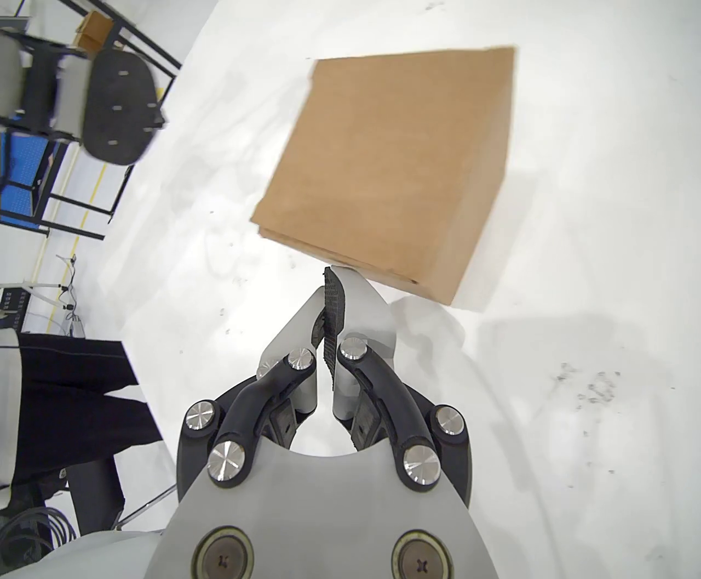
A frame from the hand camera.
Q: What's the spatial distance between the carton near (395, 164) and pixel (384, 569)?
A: ~4.4 in
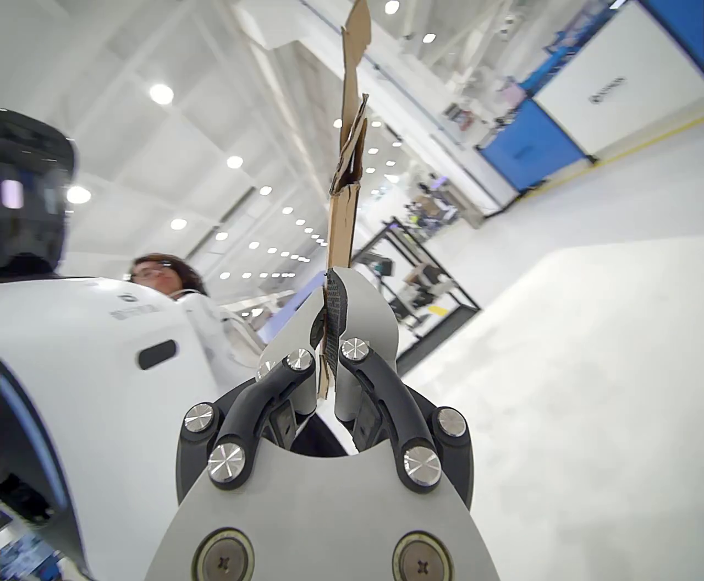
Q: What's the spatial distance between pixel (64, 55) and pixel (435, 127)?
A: ~167.7 in
